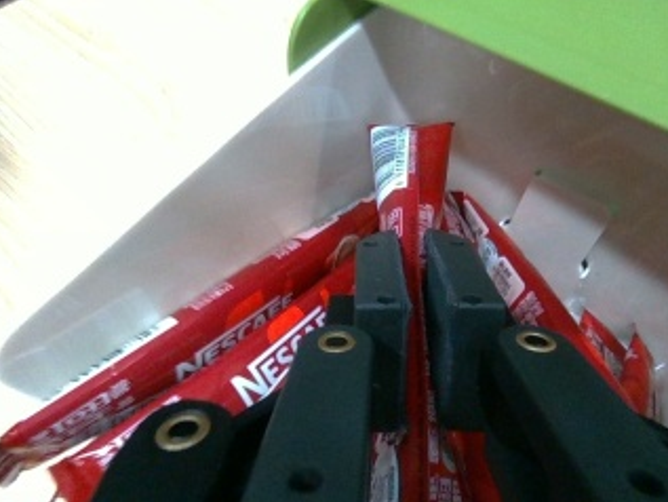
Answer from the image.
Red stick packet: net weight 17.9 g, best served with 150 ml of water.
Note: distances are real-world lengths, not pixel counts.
**Question:** Please give distance of the spot at pixel (x=454, y=167) from the spot at pixel (x=76, y=374). Round it. Don't use digits.
**Answer:** Thirteen centimetres.

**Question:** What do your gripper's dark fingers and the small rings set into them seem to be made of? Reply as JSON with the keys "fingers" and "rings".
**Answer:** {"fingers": "plastic", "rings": "metal"}

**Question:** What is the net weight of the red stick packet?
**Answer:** The red stick packet has a net weight of 17.9 g.

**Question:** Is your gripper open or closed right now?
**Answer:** It is nearly closed, with its fingers on either side of a red packet.

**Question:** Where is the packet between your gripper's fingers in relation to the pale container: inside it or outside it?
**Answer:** Inside the container

**Question:** Where along the depth axis is the white tray wall at (x=234, y=220), counting from the camera? Round it. Don't use digits.
**Answer:** Twelve centimetres.

**Question:** How far off is the white tray wall at (x=234, y=220) from the green lid at (x=656, y=70)? Round it. Don't use digits.
**Answer:** Ten centimetres.

